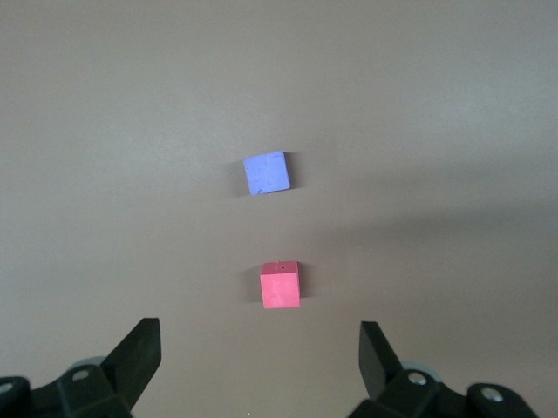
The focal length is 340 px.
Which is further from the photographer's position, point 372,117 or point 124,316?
point 124,316

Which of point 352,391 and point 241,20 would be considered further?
point 352,391

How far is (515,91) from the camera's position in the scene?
1.771 feet

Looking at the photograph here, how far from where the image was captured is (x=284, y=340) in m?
0.631

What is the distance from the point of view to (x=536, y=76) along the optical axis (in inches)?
21.05

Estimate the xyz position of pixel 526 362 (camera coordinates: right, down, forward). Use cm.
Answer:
(44.6, 27.4, 61.2)

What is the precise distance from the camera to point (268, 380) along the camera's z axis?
2.122 ft

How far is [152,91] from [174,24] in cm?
11.4

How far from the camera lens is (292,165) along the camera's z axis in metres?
0.577

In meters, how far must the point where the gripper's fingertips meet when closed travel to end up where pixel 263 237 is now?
0.437

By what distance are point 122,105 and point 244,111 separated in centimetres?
21.1

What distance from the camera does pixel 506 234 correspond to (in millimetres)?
577

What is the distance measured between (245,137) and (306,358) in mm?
422

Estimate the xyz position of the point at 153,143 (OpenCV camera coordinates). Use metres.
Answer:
(-0.222, -0.121, 0.584)

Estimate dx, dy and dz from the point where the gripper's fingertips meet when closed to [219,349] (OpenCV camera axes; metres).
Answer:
(-0.109, 0.199, 0.477)

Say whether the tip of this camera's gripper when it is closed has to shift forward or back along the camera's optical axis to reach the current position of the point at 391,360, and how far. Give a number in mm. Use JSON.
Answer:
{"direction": "back", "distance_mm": 47}

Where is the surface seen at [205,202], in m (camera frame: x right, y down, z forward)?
(-0.135, -0.018, 0.596)

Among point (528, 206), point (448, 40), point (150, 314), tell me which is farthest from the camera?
point (150, 314)

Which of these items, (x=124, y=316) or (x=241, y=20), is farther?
(x=124, y=316)

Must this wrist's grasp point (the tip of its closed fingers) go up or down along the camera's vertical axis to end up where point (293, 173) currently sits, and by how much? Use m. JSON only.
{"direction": "up", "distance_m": 0.129}

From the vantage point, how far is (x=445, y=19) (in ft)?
1.734

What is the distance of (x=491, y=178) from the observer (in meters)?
0.563

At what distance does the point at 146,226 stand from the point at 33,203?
21.5 cm

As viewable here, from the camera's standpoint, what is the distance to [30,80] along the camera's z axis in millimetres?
577

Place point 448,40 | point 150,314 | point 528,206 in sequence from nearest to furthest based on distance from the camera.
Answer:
point 448,40, point 528,206, point 150,314

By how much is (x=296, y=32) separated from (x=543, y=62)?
39.5 cm

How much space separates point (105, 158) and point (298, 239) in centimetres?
36.9
